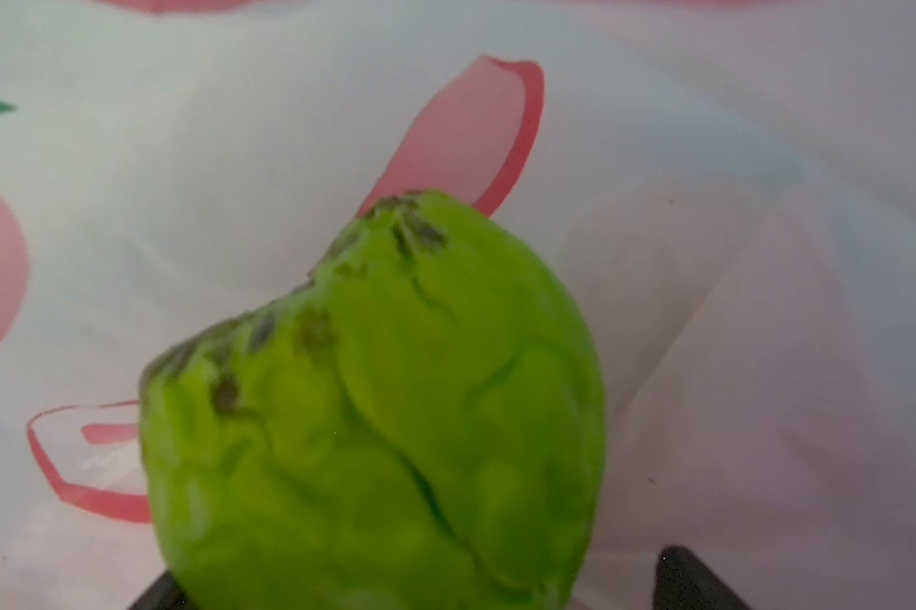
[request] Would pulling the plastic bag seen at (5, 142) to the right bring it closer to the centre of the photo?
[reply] yes
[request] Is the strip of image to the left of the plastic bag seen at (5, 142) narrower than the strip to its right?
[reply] yes
